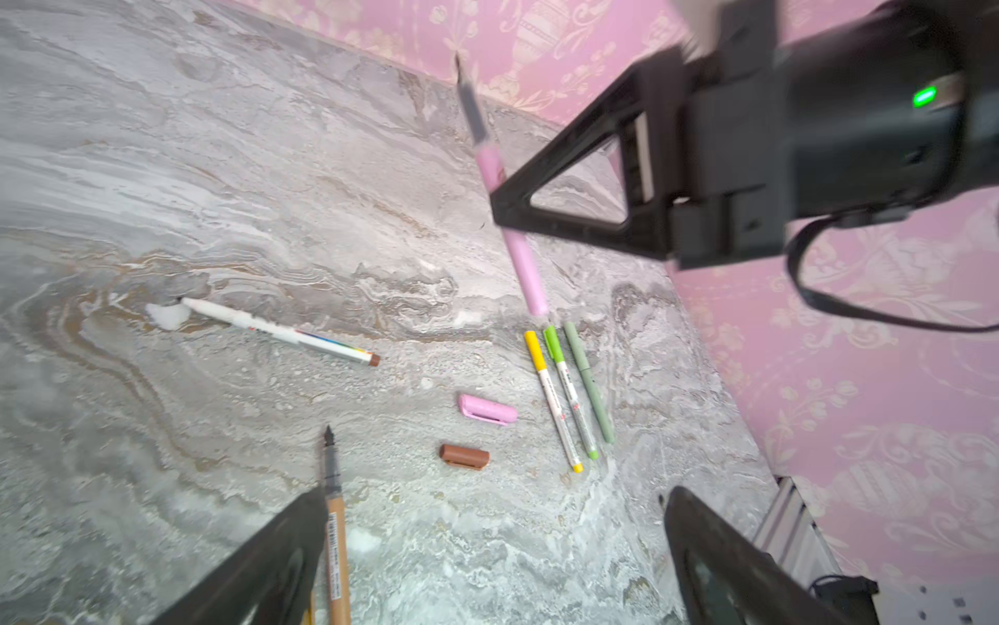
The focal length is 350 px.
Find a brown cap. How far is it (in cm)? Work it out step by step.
Position in the image: (459, 457)
Edge pixels: (439, 453), (488, 461)
Apparent span = √((488 - 439)² + (461 - 453)²) = 50 px
Real span ≈ 4.2 cm
Depth = focal length × real span / apparent span = 350 × 4.2 / 50 = 29.4 cm
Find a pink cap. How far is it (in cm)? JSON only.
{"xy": [480, 409], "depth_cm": 31.2}
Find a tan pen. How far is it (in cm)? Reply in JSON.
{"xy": [338, 587], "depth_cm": 20.6}
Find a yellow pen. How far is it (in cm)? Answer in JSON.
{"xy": [528, 335], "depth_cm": 38.9}
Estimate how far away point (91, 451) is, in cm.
18.1
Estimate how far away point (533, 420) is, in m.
0.35
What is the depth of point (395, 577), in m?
0.23
